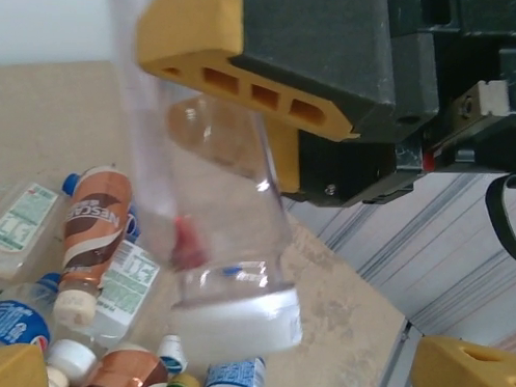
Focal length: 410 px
Operator: Which is positioned closer to the gripper's fingertips, the blue-capped bottle at pixel (17, 319) or the blue cap at pixel (50, 280)?
Robot: the blue-capped bottle
Operator: Quick check: if the gripper pushes 0.1 m straight ahead, do the fingertips go beyond the white cap at pixel (71, 357)? Reply YES or NO.
Robot: NO
Operator: In the camera frame, which vertical direction should the end effector take to move toward the white cap at pixel (71, 357): up or down?
Robot: down
Operator: Is the white cap at pixel (71, 357) to the left of the fingers? Reply YES or NO.
Robot: YES
